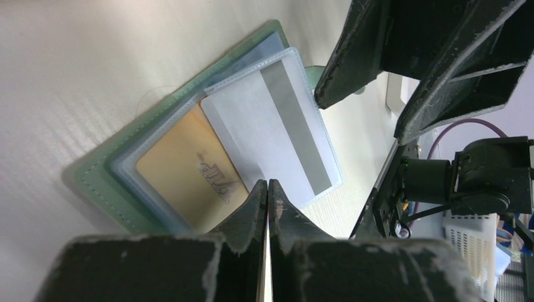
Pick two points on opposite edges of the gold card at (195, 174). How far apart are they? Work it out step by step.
Physical size ≈ 3.8 cm
Edges: (167, 202), (223, 149)
Size in the image = sqrt((223 - 167)^2 + (202 - 149)^2) = 77 px
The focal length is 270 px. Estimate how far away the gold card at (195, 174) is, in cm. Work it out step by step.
Depth = focal length * physical size / size in the image = 270 * 3.8 / 77 = 13.3 cm
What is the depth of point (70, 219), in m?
0.10
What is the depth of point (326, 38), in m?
0.25
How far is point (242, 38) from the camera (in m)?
0.17
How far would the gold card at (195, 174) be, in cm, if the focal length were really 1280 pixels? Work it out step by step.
Depth = focal length * physical size / size in the image = 1280 * 3.8 / 77 = 63.2 cm
